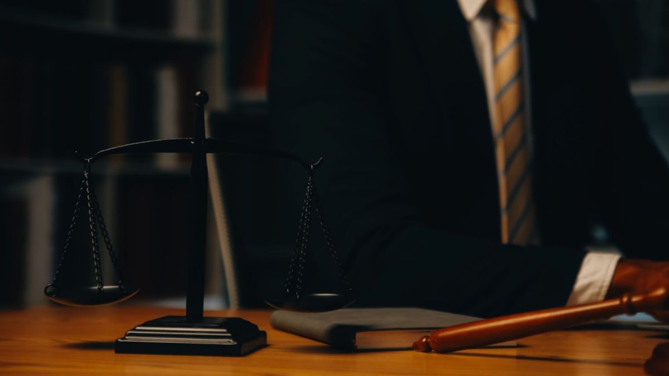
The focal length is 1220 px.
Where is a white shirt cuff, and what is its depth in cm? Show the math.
Location: (593, 278)
Opposite edges: (572, 305), (610, 253)
Apparent size = √((610 - 572)² + (305 - 253)²) = 64 px
Actual size ≈ 8.1 cm
Depth = focal length × actual size / apparent size = 1220 × 8.1 / 64 = 154.4 cm
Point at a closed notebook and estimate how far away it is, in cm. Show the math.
Location: (368, 326)
Opposite edges: (271, 326), (514, 342)
Apparent size = √((514 - 271)² + (342 - 326)²) = 244 px
Actual size ≈ 25.3 cm
Depth = focal length × actual size / apparent size = 1220 × 25.3 / 244 = 126.5 cm
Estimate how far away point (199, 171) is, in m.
1.224
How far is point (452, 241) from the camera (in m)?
1.687
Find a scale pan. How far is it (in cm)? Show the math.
Location: (89, 295)
Opposite edges: (44, 294), (138, 290)
Apparent size = √((138 - 44)² + (294 - 290)²) = 94 px
Actual size ≈ 9.6 cm
Depth = focal length × actual size / apparent size = 1220 × 9.6 / 94 = 124.6 cm
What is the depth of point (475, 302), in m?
1.625
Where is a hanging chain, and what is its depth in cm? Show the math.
Location: (93, 232)
Opposite edges: (86, 165), (101, 292)
Apparent size = √((101 - 86)² + (292 - 165)²) = 128 px
Actual size ≈ 12.9 cm
Depth = focal length × actual size / apparent size = 1220 × 12.9 / 128 = 123.0 cm
